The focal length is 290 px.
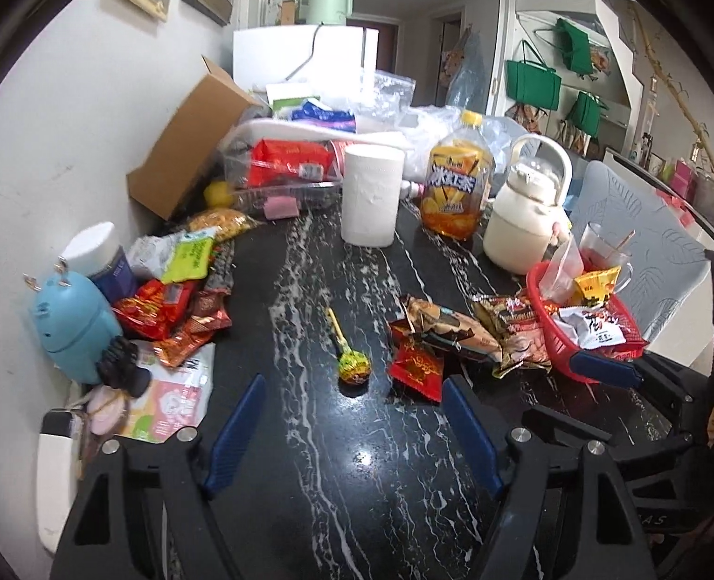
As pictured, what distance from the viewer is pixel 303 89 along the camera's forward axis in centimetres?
58.7

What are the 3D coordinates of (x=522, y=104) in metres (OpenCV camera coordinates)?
(1.176, -1.331, 1.464)

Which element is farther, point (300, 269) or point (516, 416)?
point (300, 269)

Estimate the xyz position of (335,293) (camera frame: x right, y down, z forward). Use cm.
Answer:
(-2.4, 0.4, 31.5)

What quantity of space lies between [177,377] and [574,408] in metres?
0.39

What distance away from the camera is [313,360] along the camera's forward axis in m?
0.25

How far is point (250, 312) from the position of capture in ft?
0.93

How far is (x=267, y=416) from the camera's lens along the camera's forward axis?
20.0 centimetres

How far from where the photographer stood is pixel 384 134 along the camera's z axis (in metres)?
0.56

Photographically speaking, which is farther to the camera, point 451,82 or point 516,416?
point 451,82

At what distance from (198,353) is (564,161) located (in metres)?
0.46

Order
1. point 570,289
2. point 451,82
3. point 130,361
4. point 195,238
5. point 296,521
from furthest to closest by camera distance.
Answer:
point 451,82, point 195,238, point 570,289, point 130,361, point 296,521

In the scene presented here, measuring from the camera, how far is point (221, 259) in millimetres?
350

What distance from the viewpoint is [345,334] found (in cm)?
27.2

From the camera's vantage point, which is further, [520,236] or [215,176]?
[215,176]

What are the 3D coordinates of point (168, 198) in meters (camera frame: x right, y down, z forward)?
(-0.293, -0.147, 0.362)

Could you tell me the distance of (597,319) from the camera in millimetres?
211

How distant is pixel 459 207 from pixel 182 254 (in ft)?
1.24

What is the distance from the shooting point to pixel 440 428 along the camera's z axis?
20.3cm

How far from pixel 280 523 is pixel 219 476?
0.418 ft

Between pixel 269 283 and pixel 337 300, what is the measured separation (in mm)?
84

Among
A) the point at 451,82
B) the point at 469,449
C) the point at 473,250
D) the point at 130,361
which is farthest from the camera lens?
the point at 451,82

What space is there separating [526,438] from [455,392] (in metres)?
0.04
